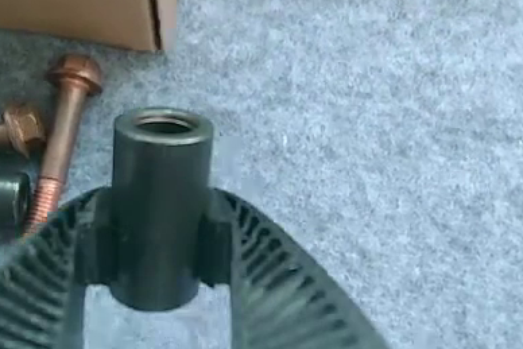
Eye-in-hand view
Prompt: open gripper how much for the black sleeve in mm? Just the number.
Response: 18

Prompt: Along whichever side is longest, how long is the black sleeve in mm? Just the number.
Response: 40

Prompt: Distance of the black sleeve from the lens in mm? Just the number.
Response: 112

